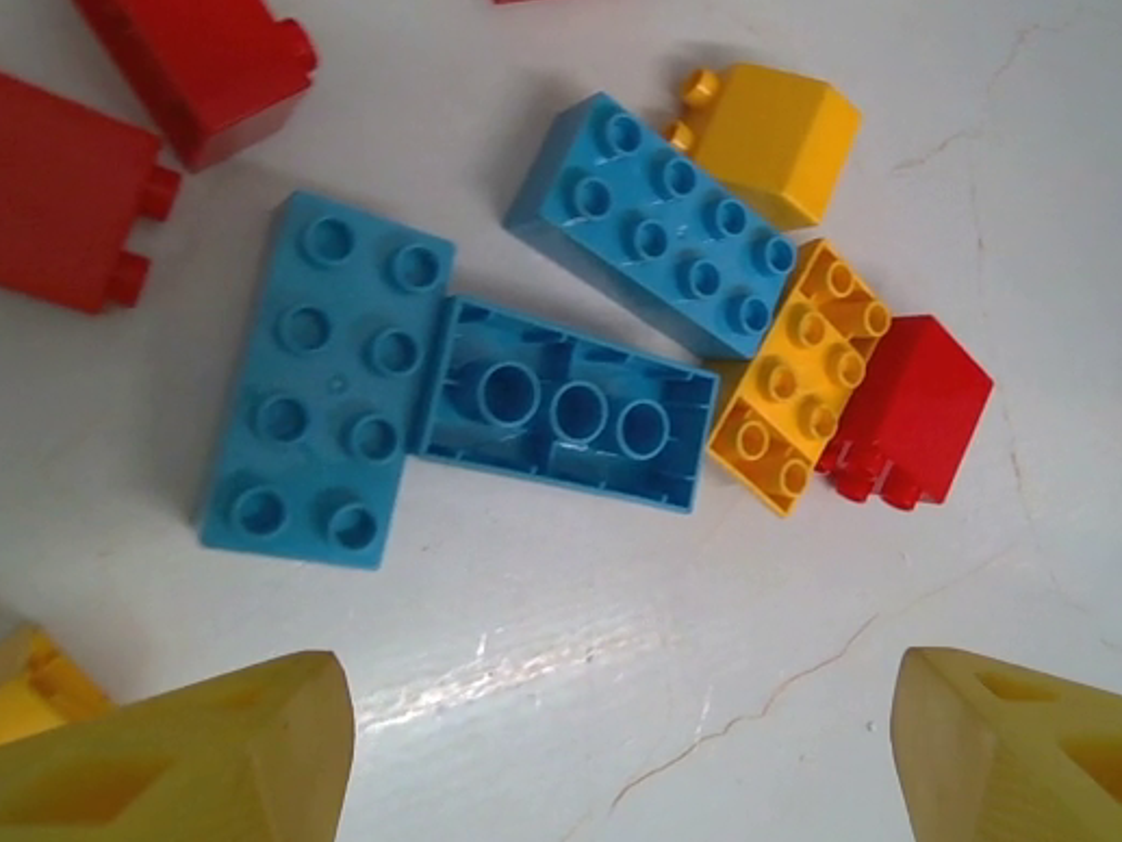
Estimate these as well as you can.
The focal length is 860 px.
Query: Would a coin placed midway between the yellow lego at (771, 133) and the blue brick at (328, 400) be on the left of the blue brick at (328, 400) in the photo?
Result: no
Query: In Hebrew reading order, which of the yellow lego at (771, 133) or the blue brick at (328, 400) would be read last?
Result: the blue brick
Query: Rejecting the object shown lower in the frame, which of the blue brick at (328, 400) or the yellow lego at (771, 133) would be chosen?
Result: the yellow lego
